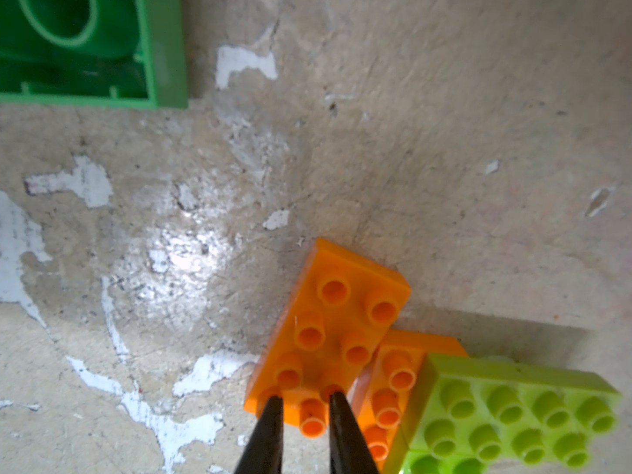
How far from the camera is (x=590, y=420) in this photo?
9.6 centimetres

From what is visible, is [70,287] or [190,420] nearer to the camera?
[70,287]

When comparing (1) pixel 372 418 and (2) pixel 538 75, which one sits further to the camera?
(1) pixel 372 418

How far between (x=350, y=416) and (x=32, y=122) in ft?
0.373

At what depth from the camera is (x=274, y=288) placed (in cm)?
9.7

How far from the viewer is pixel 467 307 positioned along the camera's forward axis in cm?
10.5

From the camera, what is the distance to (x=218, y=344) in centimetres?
10.3

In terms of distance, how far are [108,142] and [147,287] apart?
4.2cm

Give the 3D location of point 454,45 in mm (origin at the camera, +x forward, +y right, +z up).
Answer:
(77, 35, 46)

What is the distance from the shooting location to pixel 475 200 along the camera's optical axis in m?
0.092

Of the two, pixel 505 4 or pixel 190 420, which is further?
pixel 190 420

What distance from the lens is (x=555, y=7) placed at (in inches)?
3.01

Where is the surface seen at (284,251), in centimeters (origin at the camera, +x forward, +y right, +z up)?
(9.3, -1.0, -0.4)

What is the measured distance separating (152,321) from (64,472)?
88mm

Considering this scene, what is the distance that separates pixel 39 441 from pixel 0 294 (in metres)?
0.064

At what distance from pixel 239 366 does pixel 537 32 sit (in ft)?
0.424

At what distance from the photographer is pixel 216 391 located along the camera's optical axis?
0.360 feet

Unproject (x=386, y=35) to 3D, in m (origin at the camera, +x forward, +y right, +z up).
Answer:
(0.075, 0.017, 0.047)

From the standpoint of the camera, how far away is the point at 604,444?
0.448 feet

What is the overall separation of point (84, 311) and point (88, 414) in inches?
1.80

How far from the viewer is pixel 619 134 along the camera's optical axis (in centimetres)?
8.9
